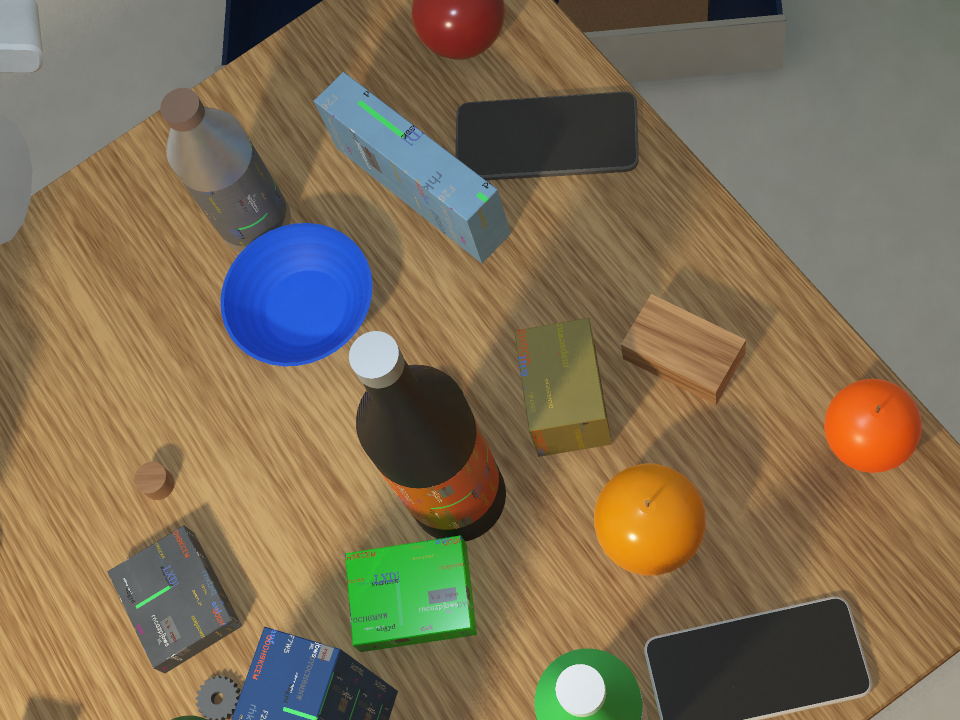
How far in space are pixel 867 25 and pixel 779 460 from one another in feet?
4.436

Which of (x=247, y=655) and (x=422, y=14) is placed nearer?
(x=247, y=655)

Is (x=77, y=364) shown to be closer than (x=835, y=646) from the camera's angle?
No

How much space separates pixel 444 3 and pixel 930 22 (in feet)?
4.193

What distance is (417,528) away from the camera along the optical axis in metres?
1.113

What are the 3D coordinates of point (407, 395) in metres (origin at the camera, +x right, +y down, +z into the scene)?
(-0.045, 0.022, 0.877)

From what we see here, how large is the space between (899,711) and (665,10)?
1095 mm

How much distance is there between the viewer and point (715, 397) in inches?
43.15

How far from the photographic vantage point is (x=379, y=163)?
1.178 meters

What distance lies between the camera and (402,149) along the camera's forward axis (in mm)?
1146

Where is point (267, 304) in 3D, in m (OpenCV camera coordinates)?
(-0.179, -0.047, 1.200)

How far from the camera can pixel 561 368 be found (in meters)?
1.074

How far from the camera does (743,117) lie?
7.261 ft

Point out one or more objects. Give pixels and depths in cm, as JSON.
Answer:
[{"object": "block", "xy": [683, 349], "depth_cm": 110.1}]

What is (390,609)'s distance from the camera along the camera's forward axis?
3.489 ft

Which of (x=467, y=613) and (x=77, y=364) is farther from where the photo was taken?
(x=77, y=364)

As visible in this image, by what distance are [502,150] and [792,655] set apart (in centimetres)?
48.0

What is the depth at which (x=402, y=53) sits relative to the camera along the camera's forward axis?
4.186ft
